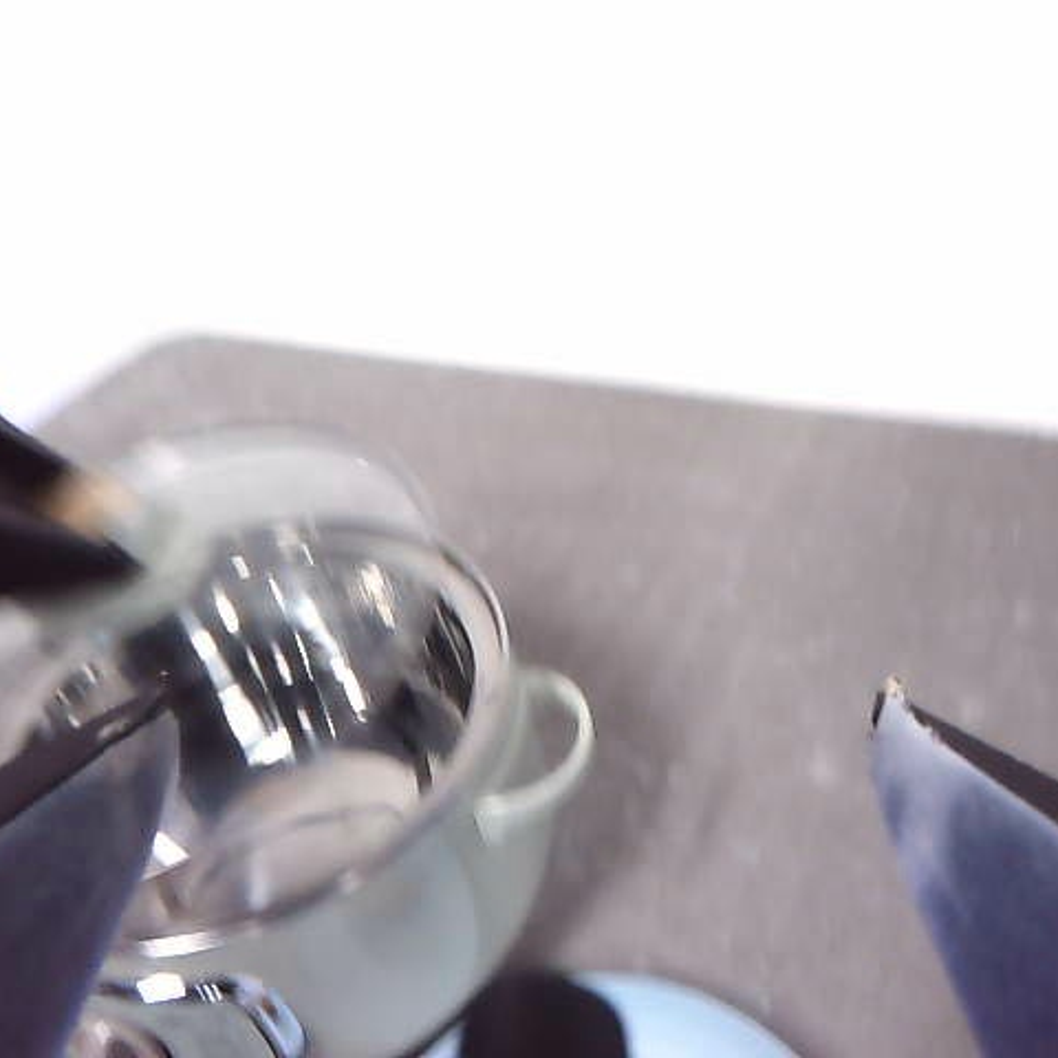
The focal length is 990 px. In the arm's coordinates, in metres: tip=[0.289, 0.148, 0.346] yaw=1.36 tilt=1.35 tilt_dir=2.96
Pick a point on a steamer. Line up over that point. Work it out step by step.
Steamer: pixel (446, 882)
Going straight down, the gripper lands: below the picture
Gap right in the picture ≈ -0.053 m
Gap up in the picture ≈ 0.145 m
Picture right, in the arm's axes = (cos(yaw), sin(yaw)) = (cos(1.36), sin(1.36)) = (0.209, 0.978)
Picture up, in the arm's axes = (-sin(yaw), cos(yaw)) = (-0.978, 0.209)
Move = gap right × picture right + gap up × picture up = -0.053 × (0.209, 0.978) + 0.145 × (-0.978, 0.209) = (-0.153, -0.022) m
New position = tip + move = (0.289, 0.148) + (-0.153, -0.022) = (0.136, 0.126) m
Length of the move = √((-0.153)² + (-0.022)²) = 0.155 m
Lined up before moving (within 0.02 m)? 0.155 ≥ 0.02, so no
